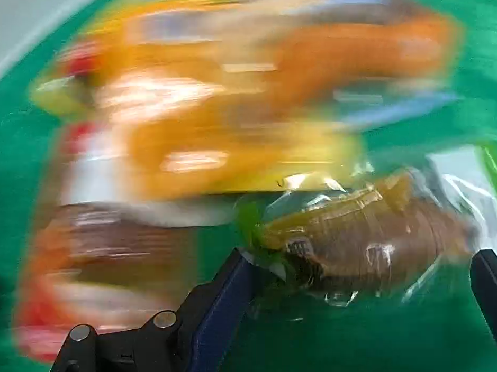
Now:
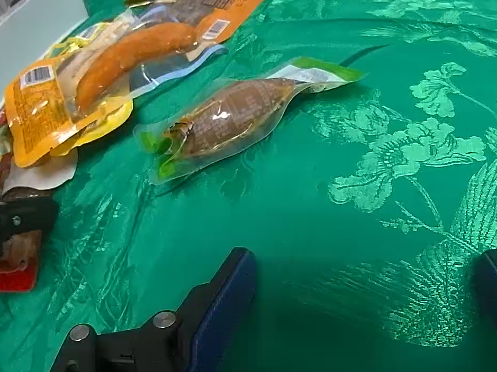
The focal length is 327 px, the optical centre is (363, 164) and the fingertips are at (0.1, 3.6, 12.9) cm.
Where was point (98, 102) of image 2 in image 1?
[289, 122]
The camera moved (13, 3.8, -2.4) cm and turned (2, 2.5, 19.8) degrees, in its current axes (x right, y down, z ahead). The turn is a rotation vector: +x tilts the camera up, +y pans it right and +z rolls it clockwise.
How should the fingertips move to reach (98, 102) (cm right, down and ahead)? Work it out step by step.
In image 1: (289, 122)
Lens distortion: too large to triangulate
Depth ≈ 14.9 cm
Right of the camera ≈ -16.2 cm
Down from the camera ≈ -3.8 cm
From the fingertips = (right, down, depth) − fingertips = (-16.2, -3.8, 14.9) − (0.1, 3.6, 12.9) = (-16.3, -7.4, 2.0) cm
Between the fingers? no
